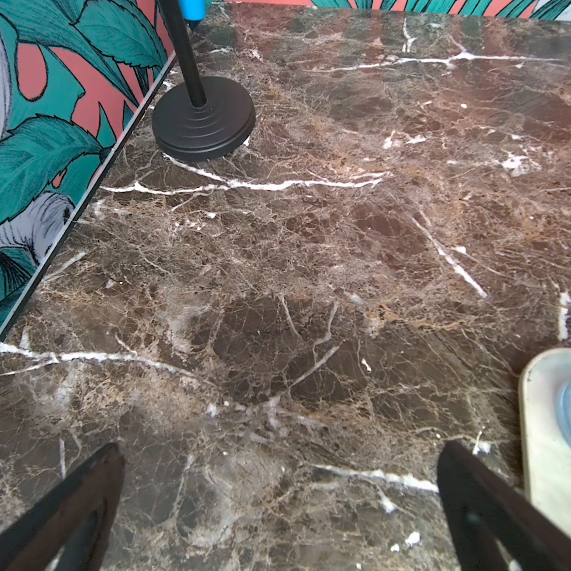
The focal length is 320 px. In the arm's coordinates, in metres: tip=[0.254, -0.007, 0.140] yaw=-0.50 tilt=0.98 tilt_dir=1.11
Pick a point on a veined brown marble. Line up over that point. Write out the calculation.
Veined brown marble: at (291, 314)
Where the gripper would land: (284, 465)
Offset right in the image ≈ 0.007 m
Offset up in the image ≈ 0.100 m
Image right, in the arm's axes = (cos(yaw), sin(yaw)) = (cos(-0.50), sin(-0.50)) = (0.878, -0.479)
Image up, in the arm's axes = (-sin(yaw), cos(yaw)) = (0.479, 0.878)
Move = offset right × image right + offset up × image up = 0.007 × (0.878, -0.479) + 0.100 × (0.479, 0.878) = (0.054, 0.084) m
New position = tip + move = (0.254, -0.007) + (0.054, 0.084) = (0.308, 0.077) m
Distance to move = √(0.054² + 0.084²) = 0.100 m
Already lined up (within 0.02 m)? 0.100 ≥ 0.02, so no
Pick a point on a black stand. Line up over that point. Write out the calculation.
Black stand: at (205, 112)
Where the gripper would land: (284, 465)
Offset right in the image ≈ -0.076 m
Offset up in the image ≈ 0.307 m
Image right, in the arm's axes = (cos(yaw), sin(yaw)) = (cos(-0.50), sin(-0.50)) = (0.878, -0.479)
Image up, in the arm's axes = (-sin(yaw), cos(yaw)) = (0.479, 0.878)
Move = offset right × image right + offset up × image up = -0.076 × (0.878, -0.479) + 0.307 × (0.479, 0.878) = (0.080, 0.306) m
New position = tip + move = (0.254, -0.007) + (0.080, 0.306) = (0.334, 0.299) m
Distance to move = √(0.080² + 0.306²) = 0.316 m
Already lined up (within 0.02 m)? 0.316 ≥ 0.02, so no
